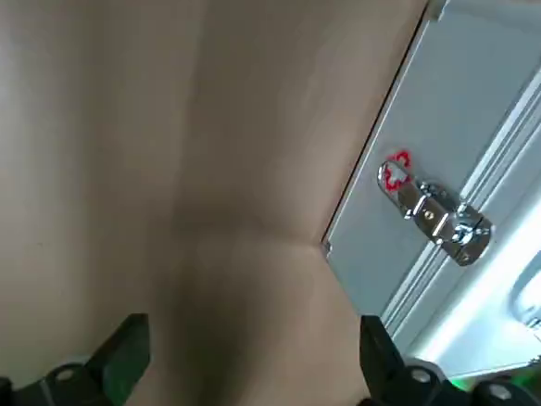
### depth of point (56, 388)
[A] 0.091 m
[B] 0.012 m
[C] 0.023 m
[D] 0.046 m
A

### Can you tell if point (458, 143) is more than 0.6 m away from the camera?
[A] Yes
[B] No
B

### Would you say point (71, 350) lies more than 0.7 m from where the camera is?
[A] No
[B] Yes
A

### Where along the depth axis is the metal latch located at (436, 211), counting from the camera?
[A] 0.443 m
[B] 0.222 m
[C] 0.884 m
B

### Please report the distance between the lens and point (416, 376).
[A] 0.094 m
[B] 0.345 m
[C] 0.145 m
[D] 0.224 m
A

### what's the real distance the metal latch located at (436, 211) to point (71, 350)
[A] 0.187 m
[B] 1.326 m
[C] 0.359 m
[D] 0.690 m
C

### Depth-wise, which is further back, point (179, 109) or point (169, 209)?
[A] point (179, 109)
[B] point (169, 209)
B

### What is the distance between the camera and point (524, 181)?
[A] 0.106 m
[B] 0.184 m
B

